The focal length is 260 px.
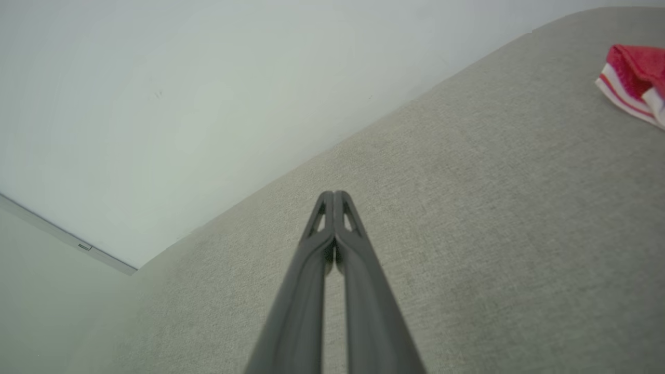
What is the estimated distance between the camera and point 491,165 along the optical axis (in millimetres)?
214

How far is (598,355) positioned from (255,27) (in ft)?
1.985

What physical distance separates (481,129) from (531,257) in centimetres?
14.3

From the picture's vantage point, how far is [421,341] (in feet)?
0.512

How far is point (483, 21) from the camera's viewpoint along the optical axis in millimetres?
482

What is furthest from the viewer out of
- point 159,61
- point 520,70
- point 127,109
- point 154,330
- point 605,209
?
point 127,109

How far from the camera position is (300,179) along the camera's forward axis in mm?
422

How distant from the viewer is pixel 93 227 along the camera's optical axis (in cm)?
81.6

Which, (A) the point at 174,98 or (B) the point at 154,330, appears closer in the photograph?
(B) the point at 154,330

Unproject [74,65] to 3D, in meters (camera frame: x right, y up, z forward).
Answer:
(-0.556, 0.258, 0.521)

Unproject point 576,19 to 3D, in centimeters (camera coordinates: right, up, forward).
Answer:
(30.8, 20.7, 30.0)

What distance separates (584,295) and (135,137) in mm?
814

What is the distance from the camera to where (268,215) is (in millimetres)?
387

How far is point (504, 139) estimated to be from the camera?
0.227 meters

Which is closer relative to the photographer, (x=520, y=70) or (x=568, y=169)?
(x=568, y=169)

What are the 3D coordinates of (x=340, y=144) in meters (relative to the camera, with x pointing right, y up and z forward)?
(0.015, 0.070, 0.446)

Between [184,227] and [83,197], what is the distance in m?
0.299

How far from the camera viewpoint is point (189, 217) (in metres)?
0.787

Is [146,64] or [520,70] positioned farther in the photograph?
[146,64]

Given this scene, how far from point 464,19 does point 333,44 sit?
0.256m

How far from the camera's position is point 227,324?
0.265m

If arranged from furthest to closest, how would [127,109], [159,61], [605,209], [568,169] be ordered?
[127,109] > [159,61] > [568,169] > [605,209]

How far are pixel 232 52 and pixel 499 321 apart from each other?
58.9 centimetres
